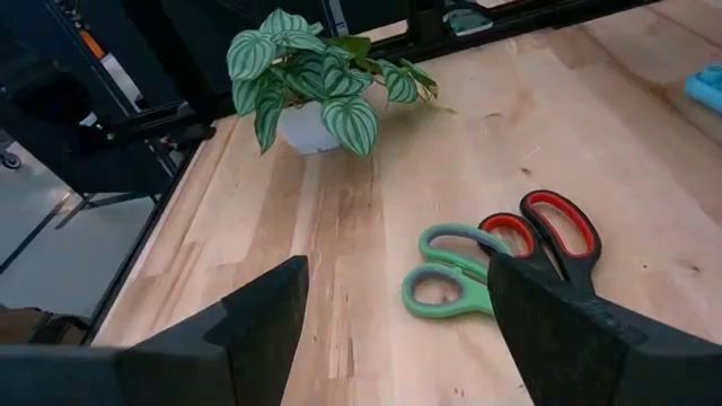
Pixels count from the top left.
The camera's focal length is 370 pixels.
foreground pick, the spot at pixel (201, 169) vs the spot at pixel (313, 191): the spot at pixel (313, 191)
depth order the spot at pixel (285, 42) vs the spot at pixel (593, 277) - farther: the spot at pixel (285, 42)
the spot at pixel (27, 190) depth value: 257.7 cm
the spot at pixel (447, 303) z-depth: 24.5 cm
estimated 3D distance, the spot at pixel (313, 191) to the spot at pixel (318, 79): 11.2 cm
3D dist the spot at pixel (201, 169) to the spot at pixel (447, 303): 38.3 cm
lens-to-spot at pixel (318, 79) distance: 34.8 cm
